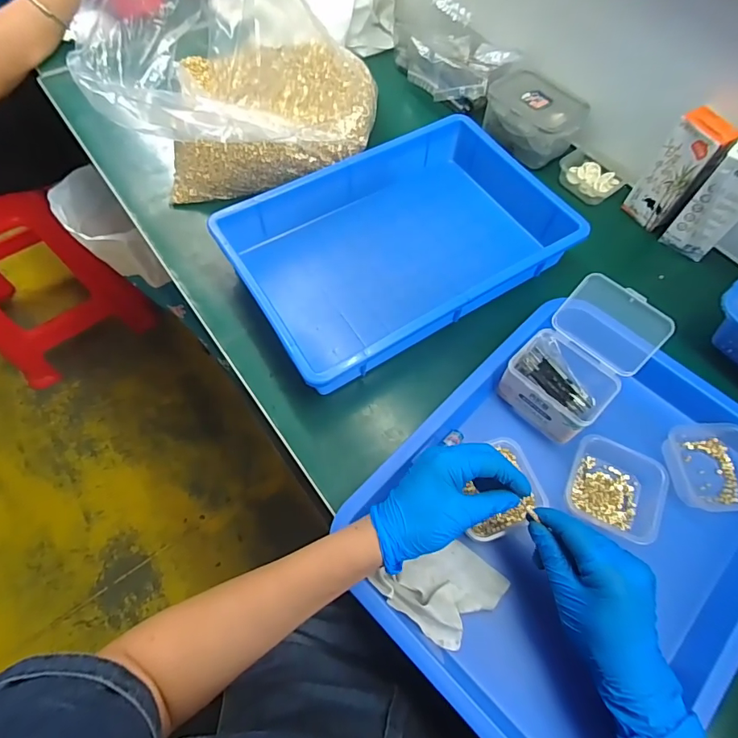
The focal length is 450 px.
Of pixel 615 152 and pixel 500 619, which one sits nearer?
pixel 500 619

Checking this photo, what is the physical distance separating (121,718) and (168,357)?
1.264m

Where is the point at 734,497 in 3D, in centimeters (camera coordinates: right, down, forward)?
(35.0, 12.3, 43.3)

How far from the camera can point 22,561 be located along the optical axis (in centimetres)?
113.3

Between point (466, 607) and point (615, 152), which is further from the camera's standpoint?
point (615, 152)

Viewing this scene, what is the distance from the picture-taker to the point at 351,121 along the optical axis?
1.837 ft

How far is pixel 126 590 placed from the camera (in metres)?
1.114

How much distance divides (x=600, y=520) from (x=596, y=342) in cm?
18.2

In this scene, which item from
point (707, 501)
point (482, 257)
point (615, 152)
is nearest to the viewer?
point (707, 501)

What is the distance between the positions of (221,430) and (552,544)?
1.100 m

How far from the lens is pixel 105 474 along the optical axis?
1221mm

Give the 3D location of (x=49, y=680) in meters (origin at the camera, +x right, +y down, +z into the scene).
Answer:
(-0.171, 0.166, 0.241)

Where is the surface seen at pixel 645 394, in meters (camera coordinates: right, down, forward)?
(0.295, 0.027, 0.482)

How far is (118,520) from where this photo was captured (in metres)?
1.176

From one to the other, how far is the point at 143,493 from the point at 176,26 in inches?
41.33

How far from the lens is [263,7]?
698mm

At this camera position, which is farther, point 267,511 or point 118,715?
point 267,511

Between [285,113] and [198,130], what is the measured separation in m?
0.214

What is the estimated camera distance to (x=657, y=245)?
23.42 inches

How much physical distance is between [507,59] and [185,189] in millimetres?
485

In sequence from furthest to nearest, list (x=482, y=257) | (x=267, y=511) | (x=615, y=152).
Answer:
(x=267, y=511) > (x=615, y=152) > (x=482, y=257)

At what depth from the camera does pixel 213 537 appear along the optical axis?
3.849 ft

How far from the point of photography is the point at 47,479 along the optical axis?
1215 mm
